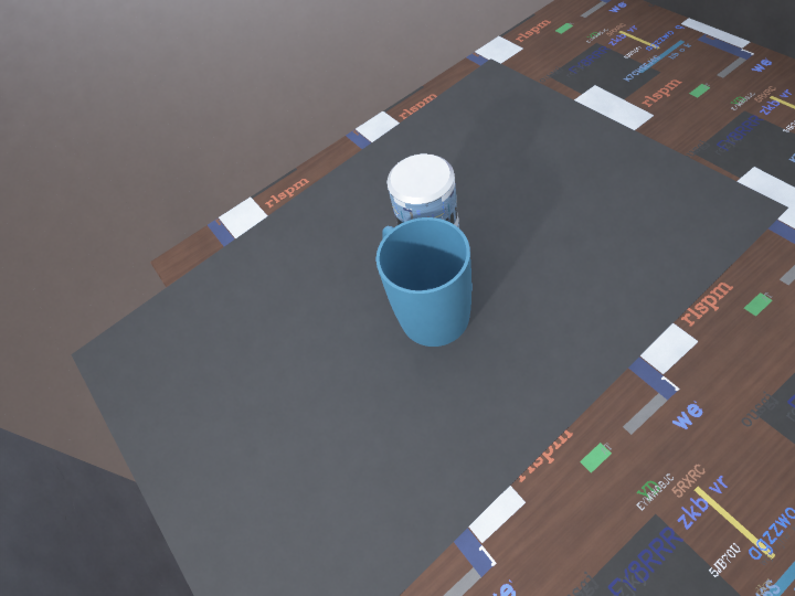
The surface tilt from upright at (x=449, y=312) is 2°.
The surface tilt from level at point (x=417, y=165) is 0°.
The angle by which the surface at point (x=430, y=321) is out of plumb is 2°.
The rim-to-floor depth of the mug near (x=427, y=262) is 0.109 m.
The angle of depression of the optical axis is 57°.
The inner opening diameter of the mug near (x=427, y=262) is 0.079 m.
